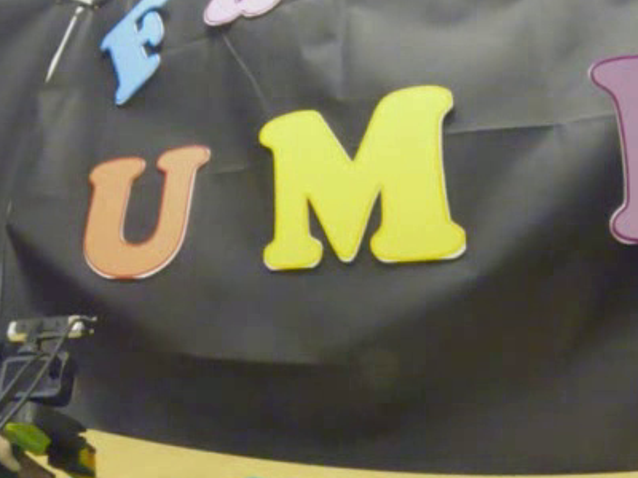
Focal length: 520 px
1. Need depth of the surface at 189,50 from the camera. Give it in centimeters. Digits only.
109.5
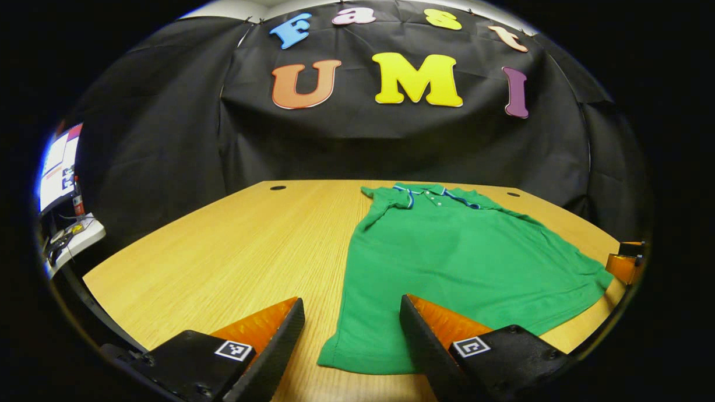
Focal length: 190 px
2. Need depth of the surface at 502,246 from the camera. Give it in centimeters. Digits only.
23.4
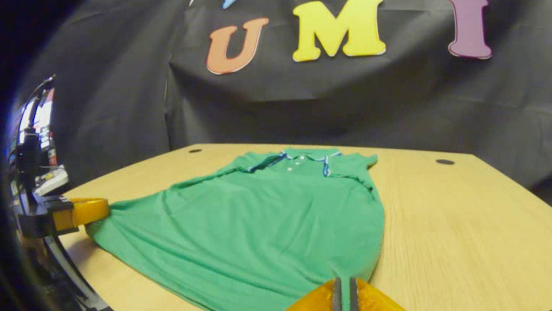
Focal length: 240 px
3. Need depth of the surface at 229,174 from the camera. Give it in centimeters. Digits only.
53.1
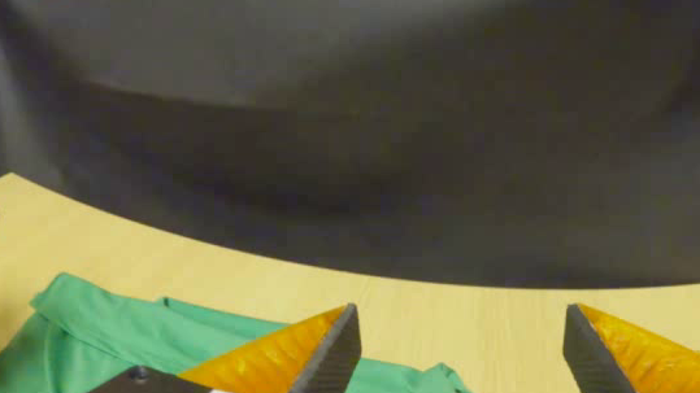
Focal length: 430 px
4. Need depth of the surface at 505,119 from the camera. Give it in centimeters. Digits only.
32.0
